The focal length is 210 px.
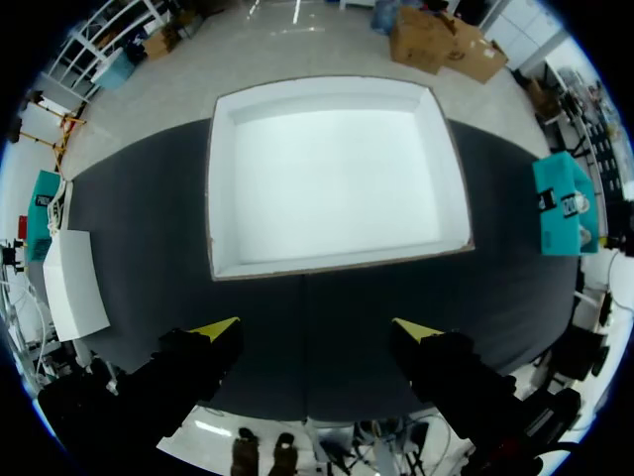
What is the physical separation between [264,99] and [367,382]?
1.866 ft

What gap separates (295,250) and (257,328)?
0.163 meters

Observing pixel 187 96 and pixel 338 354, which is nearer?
pixel 338 354

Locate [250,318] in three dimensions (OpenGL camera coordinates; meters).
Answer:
(-0.126, -0.136, -0.351)

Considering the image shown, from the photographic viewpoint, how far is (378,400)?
1.149 feet

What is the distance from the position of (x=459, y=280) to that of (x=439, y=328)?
106 mm

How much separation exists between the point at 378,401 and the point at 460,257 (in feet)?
1.154

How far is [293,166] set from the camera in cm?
35.1

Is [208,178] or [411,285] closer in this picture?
[208,178]

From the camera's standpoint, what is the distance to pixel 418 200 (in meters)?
0.351

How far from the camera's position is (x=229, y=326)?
3.66 inches

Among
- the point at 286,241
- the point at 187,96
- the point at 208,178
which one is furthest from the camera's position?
the point at 187,96

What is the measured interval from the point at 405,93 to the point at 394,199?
211 millimetres

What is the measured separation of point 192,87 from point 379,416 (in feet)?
6.235

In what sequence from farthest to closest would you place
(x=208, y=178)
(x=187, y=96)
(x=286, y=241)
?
(x=187, y=96)
(x=286, y=241)
(x=208, y=178)

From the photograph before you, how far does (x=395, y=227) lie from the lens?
35.0cm

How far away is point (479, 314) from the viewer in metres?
0.350

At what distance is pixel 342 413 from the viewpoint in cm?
35.0

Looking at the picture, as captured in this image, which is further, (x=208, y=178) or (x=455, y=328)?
(x=455, y=328)

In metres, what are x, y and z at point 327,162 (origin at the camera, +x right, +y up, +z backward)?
(0.015, 0.145, -0.351)

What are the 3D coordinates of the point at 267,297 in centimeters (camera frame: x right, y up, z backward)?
(-8.9, -9.3, -35.1)

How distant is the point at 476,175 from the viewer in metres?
0.353

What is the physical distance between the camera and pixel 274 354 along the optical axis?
1.150ft
